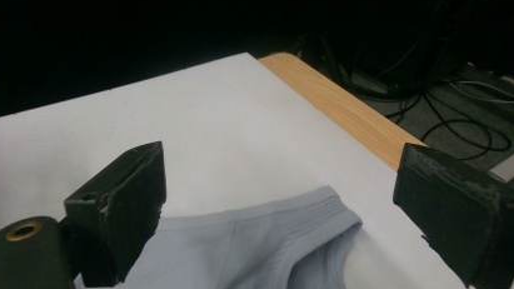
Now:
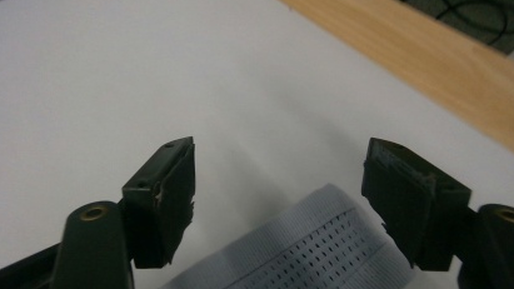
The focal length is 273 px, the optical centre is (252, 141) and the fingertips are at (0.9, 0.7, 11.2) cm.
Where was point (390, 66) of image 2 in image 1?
[369, 147]
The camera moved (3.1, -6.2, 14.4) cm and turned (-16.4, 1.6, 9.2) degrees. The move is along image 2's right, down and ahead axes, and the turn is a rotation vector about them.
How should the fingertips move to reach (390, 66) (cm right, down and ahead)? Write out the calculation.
In image 1: (369, 147)
Lens distortion: small
Without the rotation = (369, 147) rotated by (16.4, -1.6, -9.2) degrees = (358, 49)
Shift in x = 358 − 390 = -32 px
Pixels from centre = 358 − 252 = 106 px
Depth = (focal length × move right − pixels from centre × move ahead) / shift = (273 × 3.1 − 106 × 14.4) / (-32) = (846.3 − 1526.4) / (-32) = -680.1 / (-32) = 21.3 cm
Right of the camera ≈ 10.9 cm
Down from the camera ≈ -5.9 cm
From the fingertips = (right, down, depth) − fingertips = (10.9, -5.9, 21.3) − (0.9, 0.7, 11.2) = (10.0, -6.6, 10.1) cm
Between the fingers? no
